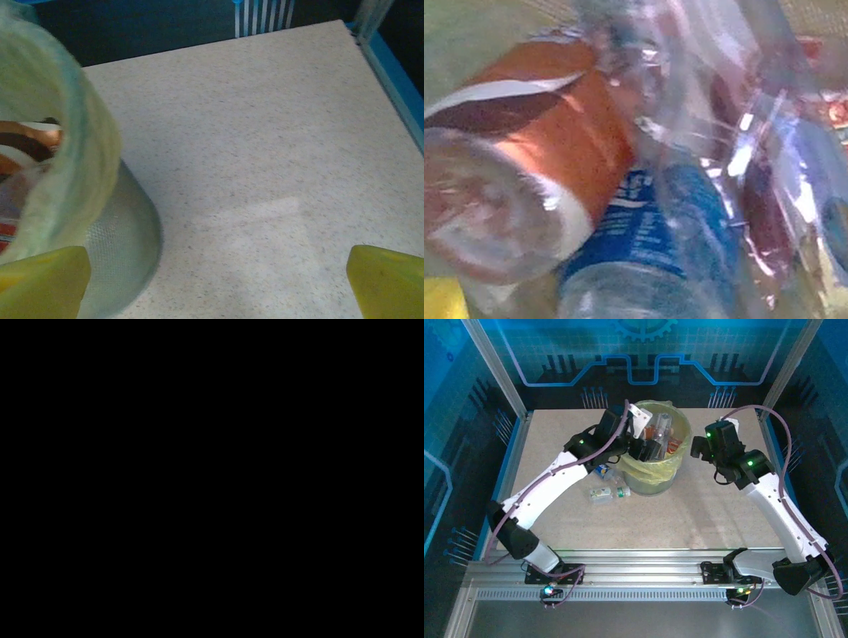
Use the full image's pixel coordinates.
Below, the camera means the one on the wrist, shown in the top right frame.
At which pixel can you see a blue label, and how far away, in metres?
(655, 242), 0.176 metres

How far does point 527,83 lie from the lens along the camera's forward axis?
0.157 m

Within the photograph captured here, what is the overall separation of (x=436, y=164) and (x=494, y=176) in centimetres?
1.7

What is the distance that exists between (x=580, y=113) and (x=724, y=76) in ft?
0.137

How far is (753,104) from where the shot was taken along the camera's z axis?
0.474 feet

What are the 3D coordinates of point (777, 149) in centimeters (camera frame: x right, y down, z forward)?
(3.7, -0.3, 14.4)

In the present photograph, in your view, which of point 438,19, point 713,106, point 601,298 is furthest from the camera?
point 438,19

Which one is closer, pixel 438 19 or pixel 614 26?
pixel 614 26

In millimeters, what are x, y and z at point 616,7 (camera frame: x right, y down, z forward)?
(-5, -39, 142)

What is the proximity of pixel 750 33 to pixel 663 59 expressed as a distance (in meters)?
0.025

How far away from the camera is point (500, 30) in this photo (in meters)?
0.258

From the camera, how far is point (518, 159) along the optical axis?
0.472ft

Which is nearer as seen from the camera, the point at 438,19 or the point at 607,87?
the point at 607,87

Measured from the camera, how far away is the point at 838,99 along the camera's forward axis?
0.178 meters

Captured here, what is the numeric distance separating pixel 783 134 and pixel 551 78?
0.220ft

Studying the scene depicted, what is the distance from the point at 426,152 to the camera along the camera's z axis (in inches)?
5.98

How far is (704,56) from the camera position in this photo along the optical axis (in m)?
0.143

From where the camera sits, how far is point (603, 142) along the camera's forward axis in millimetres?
162

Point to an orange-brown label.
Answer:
[521, 139]
